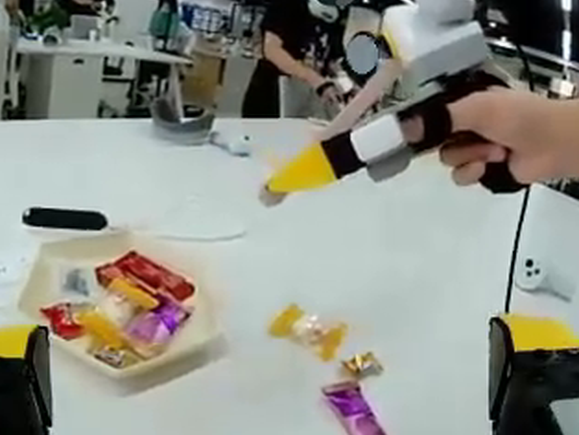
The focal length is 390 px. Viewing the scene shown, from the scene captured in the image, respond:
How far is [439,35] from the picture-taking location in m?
0.23

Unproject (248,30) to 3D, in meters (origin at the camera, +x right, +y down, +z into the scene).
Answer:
(-0.597, -2.743, 5.263)

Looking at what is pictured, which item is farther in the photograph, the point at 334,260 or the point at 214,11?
the point at 214,11

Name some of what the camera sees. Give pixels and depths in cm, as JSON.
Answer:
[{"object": "yellow candy", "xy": [305, 330], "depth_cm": 40.2}]

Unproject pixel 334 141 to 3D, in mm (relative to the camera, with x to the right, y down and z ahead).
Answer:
(30, -50, 253)

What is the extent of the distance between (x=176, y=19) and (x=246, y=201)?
3722 mm

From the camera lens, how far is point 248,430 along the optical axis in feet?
0.94

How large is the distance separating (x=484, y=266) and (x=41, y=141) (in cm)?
91.7

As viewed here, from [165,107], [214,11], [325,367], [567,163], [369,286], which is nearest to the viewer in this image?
[567,163]

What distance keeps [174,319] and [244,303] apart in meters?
0.10

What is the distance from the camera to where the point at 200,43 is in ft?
14.74

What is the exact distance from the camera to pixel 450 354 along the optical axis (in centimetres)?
41.9

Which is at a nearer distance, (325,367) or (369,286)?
(325,367)

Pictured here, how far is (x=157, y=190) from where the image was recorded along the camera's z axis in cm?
64.5

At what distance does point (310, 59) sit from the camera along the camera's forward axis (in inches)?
58.92

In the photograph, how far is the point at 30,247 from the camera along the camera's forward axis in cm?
39.9

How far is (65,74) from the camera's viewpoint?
223.1cm

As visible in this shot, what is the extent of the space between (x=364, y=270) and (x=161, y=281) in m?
0.29
